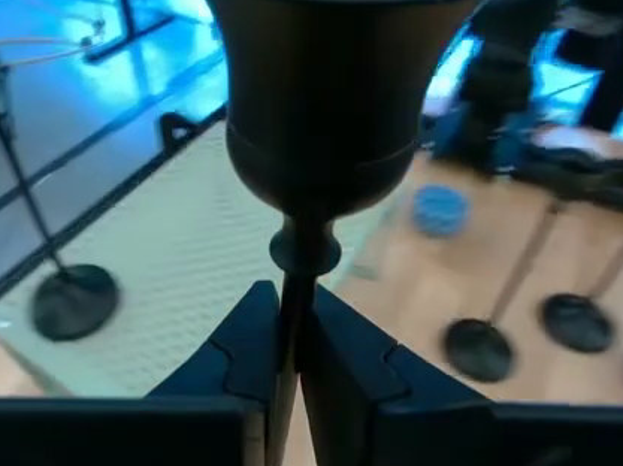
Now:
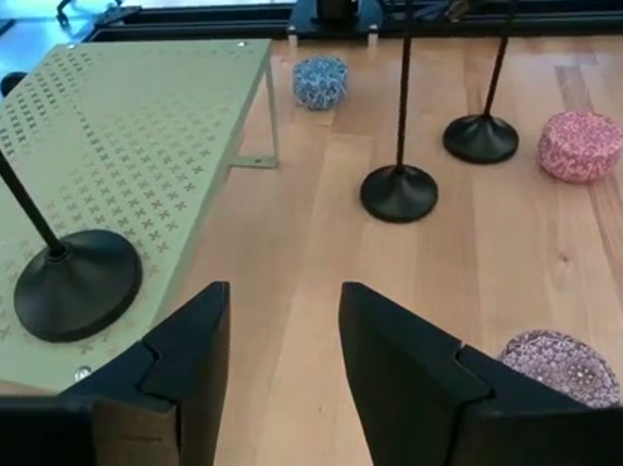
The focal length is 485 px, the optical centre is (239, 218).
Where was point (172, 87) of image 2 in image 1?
hidden
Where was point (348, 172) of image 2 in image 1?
[438, 308]
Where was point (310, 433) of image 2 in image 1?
out of view
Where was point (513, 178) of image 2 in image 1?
[595, 375]
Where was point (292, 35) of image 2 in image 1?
[427, 150]
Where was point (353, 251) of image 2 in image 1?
hidden
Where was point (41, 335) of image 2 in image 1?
hidden
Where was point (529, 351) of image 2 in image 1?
out of view
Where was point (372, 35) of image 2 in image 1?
[505, 175]
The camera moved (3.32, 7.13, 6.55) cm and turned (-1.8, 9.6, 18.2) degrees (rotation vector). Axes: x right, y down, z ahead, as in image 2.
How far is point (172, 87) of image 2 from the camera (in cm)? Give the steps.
In image 1: hidden, so can't triangulate
Depth ≈ 38.8 cm
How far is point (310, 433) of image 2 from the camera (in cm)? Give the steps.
In image 1: out of view, so can't triangulate
Depth ≈ 32.6 cm
